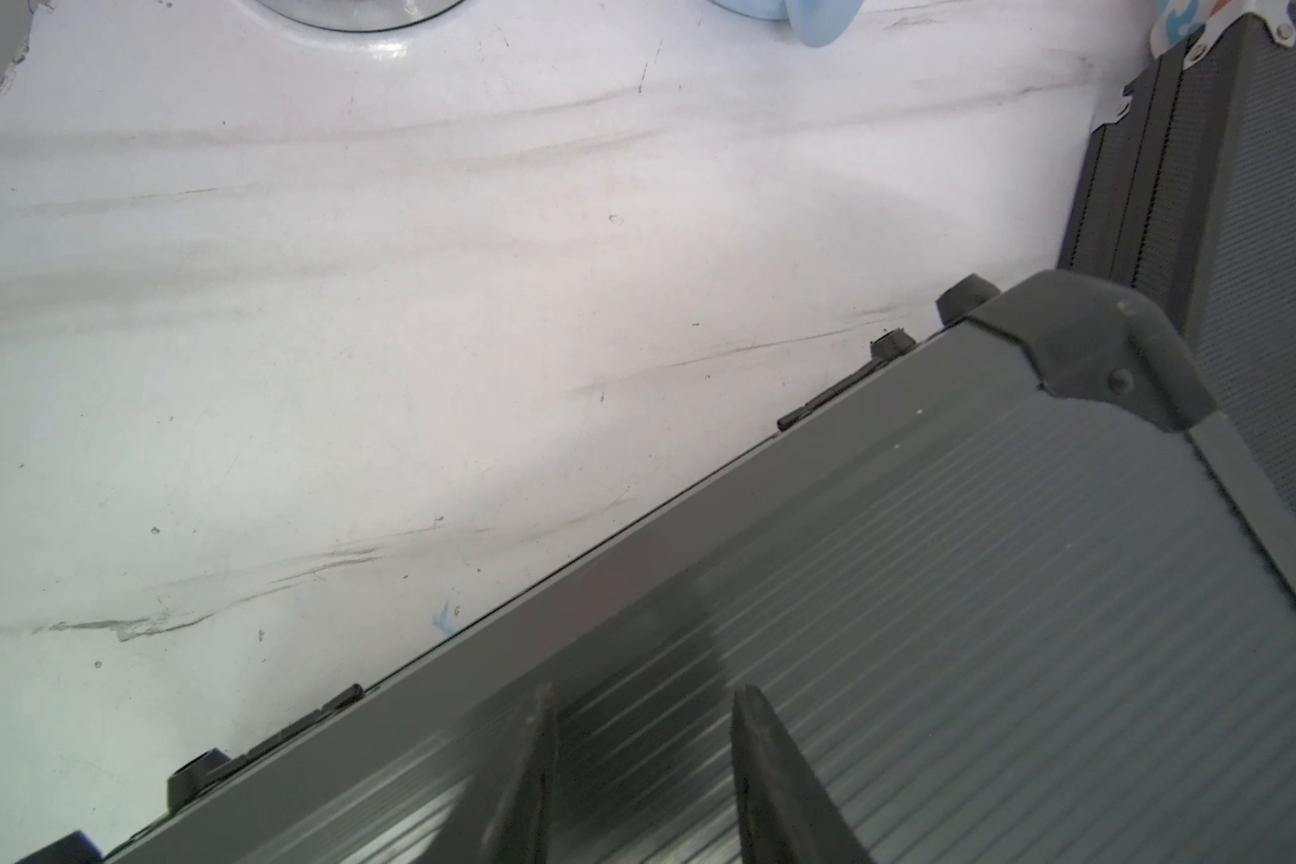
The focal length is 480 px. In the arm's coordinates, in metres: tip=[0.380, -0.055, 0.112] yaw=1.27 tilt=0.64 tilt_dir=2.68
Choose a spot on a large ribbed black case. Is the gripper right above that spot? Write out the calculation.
Large ribbed black case: pixel (1183, 217)
Going straight down, the gripper lands at: (588, 610)
Gap right in the image ≈ 0.223 m
Gap up in the image ≈ 0.139 m
Image right, in the arm's axes = (cos(yaw), sin(yaw)) = (cos(1.27), sin(1.27)) = (0.296, 0.955)
Image up, in the arm's axes = (-sin(yaw), cos(yaw)) = (-0.955, 0.296)
Move = gap right × image right + gap up × image up = 0.223 × (0.296, 0.955) + 0.139 × (-0.955, 0.296) = (-0.067, 0.254) m
New position = tip + move = (0.380, -0.055) + (-0.067, 0.254) = (0.313, 0.199) m
Distance to move = √((-0.067)² + 0.254²) = 0.263 m
Lined up (within 0.02 m)? 0.263 ≥ 0.02, so no
